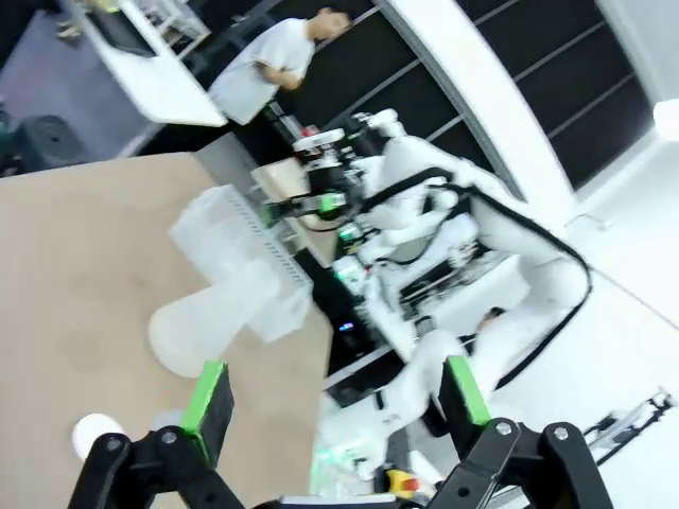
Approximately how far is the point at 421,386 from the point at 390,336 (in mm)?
1145

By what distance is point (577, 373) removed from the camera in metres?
2.473

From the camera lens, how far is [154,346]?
0.424m

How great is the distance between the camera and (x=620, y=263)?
2994 mm

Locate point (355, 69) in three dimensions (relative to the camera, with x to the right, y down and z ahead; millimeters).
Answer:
(227, -2169, 3969)

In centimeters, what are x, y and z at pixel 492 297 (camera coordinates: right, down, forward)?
(184.0, 42.2, 424.0)

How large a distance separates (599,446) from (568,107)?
4760mm

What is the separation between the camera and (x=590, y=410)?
83.57 inches

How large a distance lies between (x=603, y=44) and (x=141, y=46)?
5.404 m

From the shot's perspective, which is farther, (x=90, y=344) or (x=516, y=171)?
(x=516, y=171)

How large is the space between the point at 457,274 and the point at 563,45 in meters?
3.398

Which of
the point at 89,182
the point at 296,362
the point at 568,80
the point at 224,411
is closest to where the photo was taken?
the point at 224,411

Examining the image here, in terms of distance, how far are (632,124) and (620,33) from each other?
51.71 inches

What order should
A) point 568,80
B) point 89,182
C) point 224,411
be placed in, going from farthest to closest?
point 568,80 > point 89,182 > point 224,411

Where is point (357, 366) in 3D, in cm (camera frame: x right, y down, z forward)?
(12.1, 60.2, 214.5)

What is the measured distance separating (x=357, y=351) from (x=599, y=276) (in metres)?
2.454

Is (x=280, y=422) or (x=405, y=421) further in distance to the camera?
(x=405, y=421)

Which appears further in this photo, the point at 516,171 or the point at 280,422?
the point at 516,171

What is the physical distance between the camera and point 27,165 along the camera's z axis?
981 mm

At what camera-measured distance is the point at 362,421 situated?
86.0cm

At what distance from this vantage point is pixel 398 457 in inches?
41.68

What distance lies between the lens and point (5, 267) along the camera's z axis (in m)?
0.286

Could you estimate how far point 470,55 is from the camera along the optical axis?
3.657 meters
